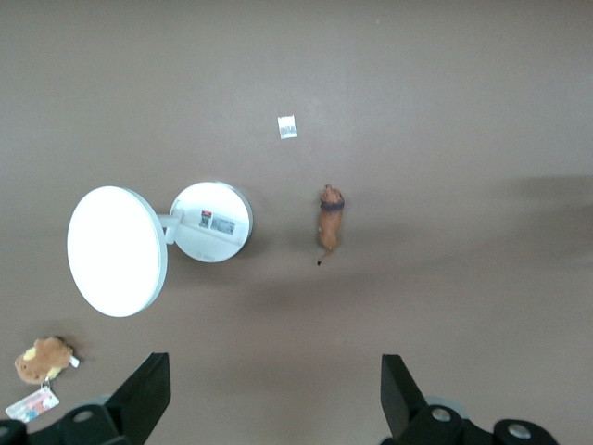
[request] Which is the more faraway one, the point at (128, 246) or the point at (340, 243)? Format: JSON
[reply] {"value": "point at (340, 243)"}
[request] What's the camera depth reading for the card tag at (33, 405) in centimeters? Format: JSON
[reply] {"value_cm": 59.9}
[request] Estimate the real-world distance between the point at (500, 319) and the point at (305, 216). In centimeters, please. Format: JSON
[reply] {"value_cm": 36.0}
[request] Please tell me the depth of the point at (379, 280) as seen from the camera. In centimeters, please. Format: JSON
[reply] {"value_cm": 57.0}
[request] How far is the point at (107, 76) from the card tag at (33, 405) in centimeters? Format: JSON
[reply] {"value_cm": 55.1}
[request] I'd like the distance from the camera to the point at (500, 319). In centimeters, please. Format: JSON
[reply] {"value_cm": 57.9}
